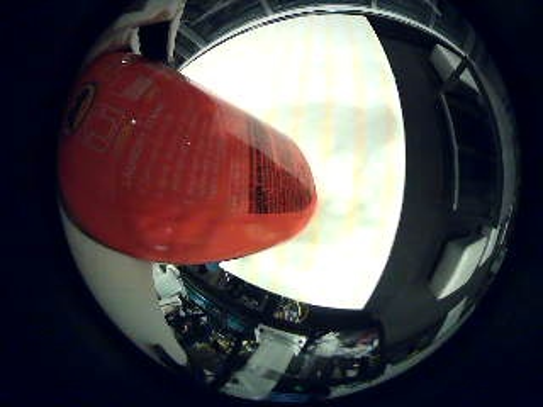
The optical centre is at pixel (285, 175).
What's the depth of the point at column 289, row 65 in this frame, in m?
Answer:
about 0.297 metres
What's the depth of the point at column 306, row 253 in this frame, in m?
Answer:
about 0.233 metres
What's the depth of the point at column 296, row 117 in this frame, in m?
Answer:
about 0.272 metres
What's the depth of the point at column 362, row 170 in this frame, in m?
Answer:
about 0.221 metres
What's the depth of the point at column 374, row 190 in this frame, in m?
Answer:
about 0.210 metres
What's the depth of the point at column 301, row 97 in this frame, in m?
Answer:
about 0.274 metres
